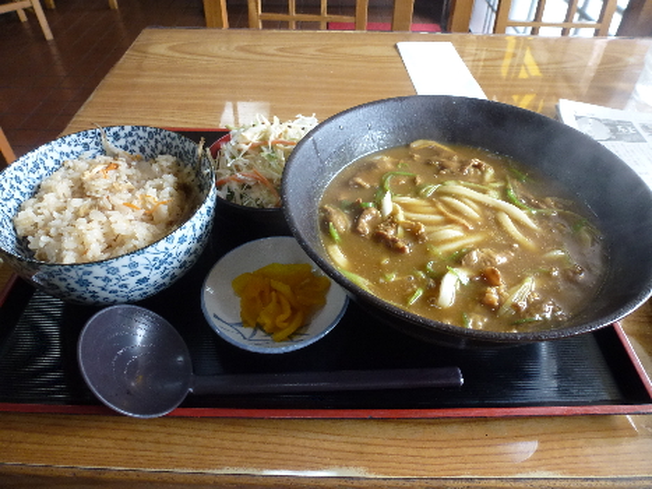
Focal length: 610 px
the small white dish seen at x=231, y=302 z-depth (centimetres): 36
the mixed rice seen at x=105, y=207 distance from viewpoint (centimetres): 37
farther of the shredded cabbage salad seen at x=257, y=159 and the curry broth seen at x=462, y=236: shredded cabbage salad
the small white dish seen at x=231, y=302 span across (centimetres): 8
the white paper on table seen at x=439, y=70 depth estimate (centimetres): 59
